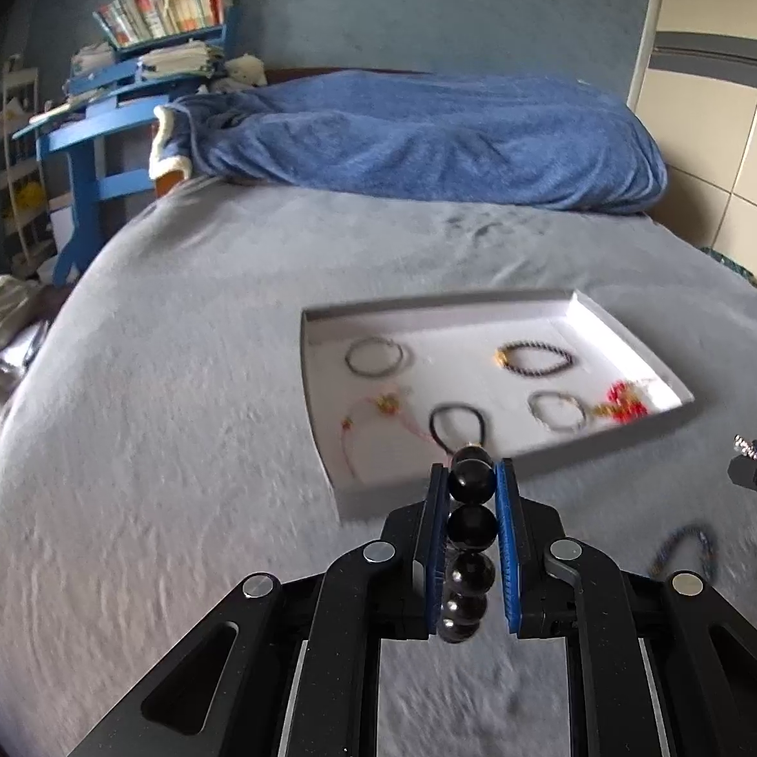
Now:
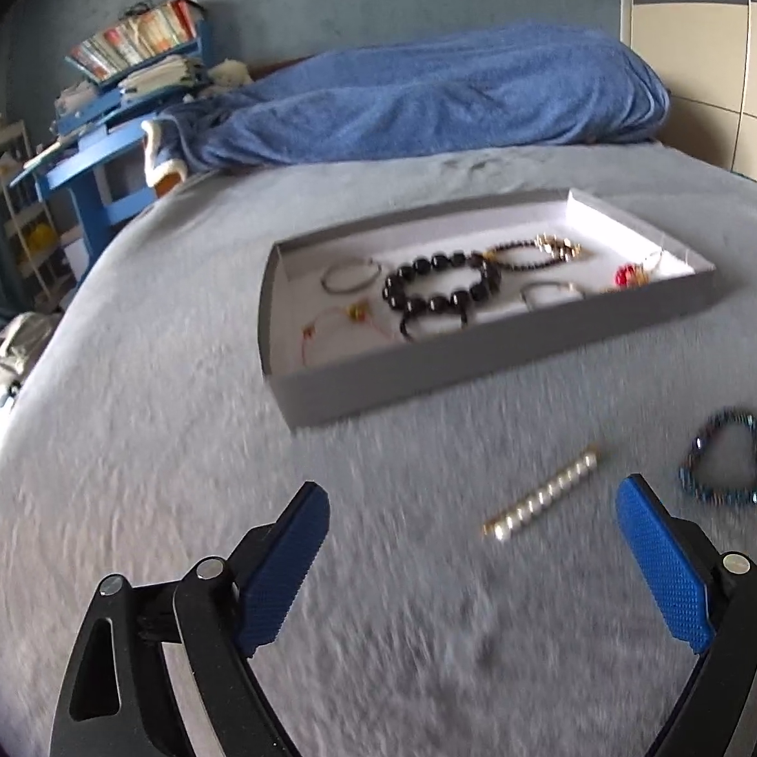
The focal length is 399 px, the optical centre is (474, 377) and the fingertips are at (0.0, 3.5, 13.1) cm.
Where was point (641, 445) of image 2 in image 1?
[620, 555]
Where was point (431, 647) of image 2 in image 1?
[473, 701]
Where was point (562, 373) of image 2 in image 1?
[562, 488]
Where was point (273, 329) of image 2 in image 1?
[316, 422]
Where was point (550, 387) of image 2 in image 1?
[553, 501]
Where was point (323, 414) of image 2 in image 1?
[369, 512]
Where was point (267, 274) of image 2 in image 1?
[301, 351]
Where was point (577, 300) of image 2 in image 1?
[580, 428]
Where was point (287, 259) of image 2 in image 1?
[311, 327]
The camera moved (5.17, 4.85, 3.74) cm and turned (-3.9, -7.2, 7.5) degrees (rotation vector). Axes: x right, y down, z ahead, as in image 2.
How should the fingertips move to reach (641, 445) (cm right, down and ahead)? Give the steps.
Same point in image 1: (620, 555)
Lens distortion: too large to triangulate
Depth by eye ≈ 17.4 cm
Right of the camera ≈ 7.9 cm
Down from the camera ≈ 3.2 cm
From the fingertips = (right, down, depth) - fingertips = (7.9, 3.2, 17.4) - (0.0, 3.5, 13.1) = (7.9, -0.3, 4.3) cm
Would the fingertips close on that exact spot? no
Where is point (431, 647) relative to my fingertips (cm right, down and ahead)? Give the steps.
Same point in image 1: (473, 701)
Lens distortion: too large to triangulate
Depth by eye ≈ 11.1 cm
Right of the camera ≈ -1.4 cm
Down from the camera ≈ 9.1 cm
From the fingertips = (right, down, depth) - fingertips = (-1.4, 9.1, 11.1) - (0.0, 3.5, 13.1) = (-1.4, 5.6, -2.0) cm
Would the fingertips close on that exact spot? no
